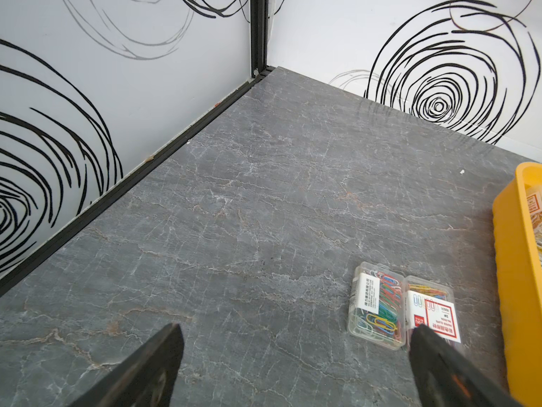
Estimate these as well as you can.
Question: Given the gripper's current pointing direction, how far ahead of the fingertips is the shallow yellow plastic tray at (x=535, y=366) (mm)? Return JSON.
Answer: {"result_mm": 52}

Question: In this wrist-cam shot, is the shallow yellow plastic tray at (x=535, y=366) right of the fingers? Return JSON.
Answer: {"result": true}

